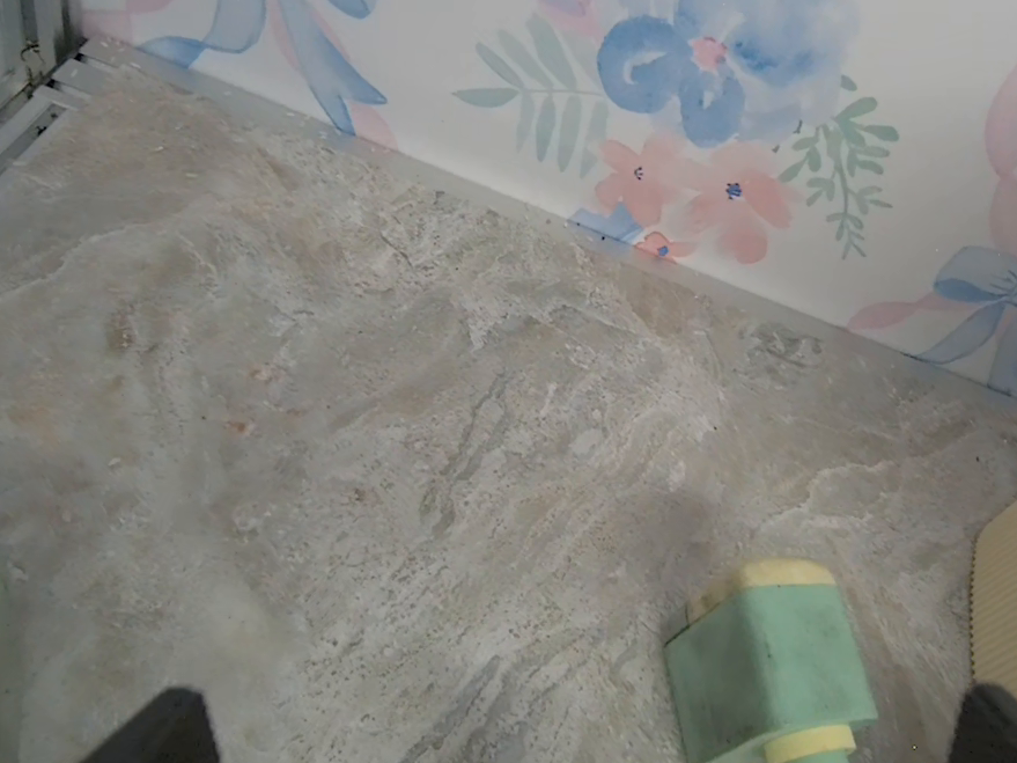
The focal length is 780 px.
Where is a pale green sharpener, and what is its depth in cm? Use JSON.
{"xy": [759, 659], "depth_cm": 30.4}
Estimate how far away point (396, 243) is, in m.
0.467
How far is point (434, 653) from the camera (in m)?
0.332
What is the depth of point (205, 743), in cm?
8.9
